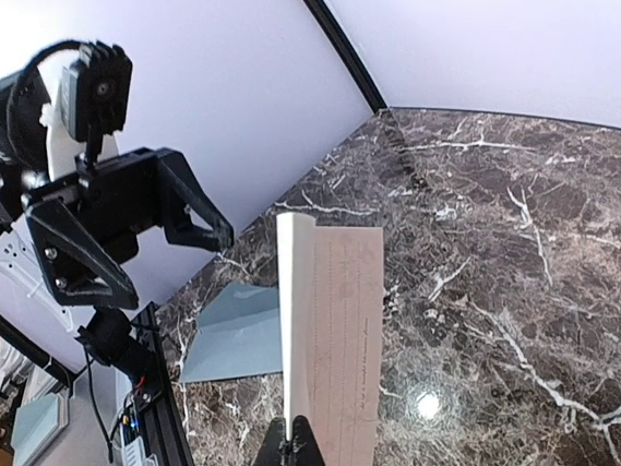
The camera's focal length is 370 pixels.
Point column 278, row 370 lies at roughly 43.6 centimeters from the camera.
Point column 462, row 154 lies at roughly 55.6 centimeters from the camera.
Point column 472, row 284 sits 38.1 centimeters from the camera.
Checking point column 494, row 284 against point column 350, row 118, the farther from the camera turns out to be point column 350, row 118.
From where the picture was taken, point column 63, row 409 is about 63.5 centimeters away.
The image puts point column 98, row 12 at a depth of 56.4 centimeters.
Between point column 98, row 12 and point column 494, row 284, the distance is 80.3 centimeters.
